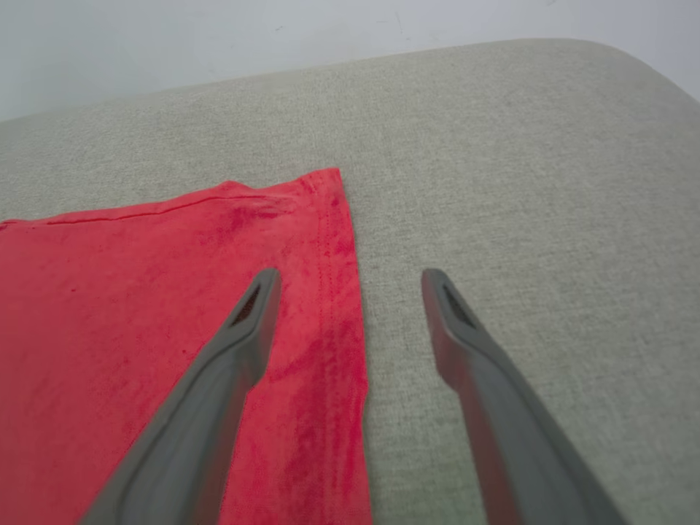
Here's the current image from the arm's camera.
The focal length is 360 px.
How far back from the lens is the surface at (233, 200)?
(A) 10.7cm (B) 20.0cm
(B)
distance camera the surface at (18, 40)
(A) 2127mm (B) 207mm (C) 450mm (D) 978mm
(C)
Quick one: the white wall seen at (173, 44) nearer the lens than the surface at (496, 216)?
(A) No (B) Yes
(A)
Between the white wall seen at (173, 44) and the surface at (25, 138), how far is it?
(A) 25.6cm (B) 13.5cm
(A)
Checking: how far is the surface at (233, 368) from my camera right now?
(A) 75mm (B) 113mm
(A)
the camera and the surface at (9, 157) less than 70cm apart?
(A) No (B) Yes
(B)
